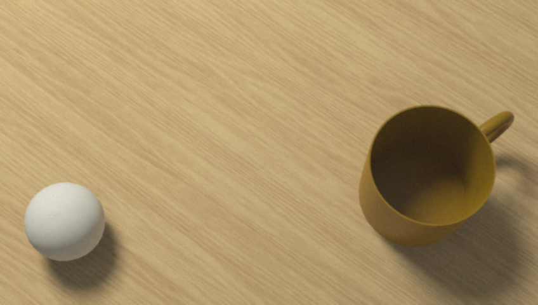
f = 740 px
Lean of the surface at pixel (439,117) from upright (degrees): 1°
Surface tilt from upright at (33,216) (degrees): 56°
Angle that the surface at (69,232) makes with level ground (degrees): 37°
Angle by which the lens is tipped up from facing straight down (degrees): 19°
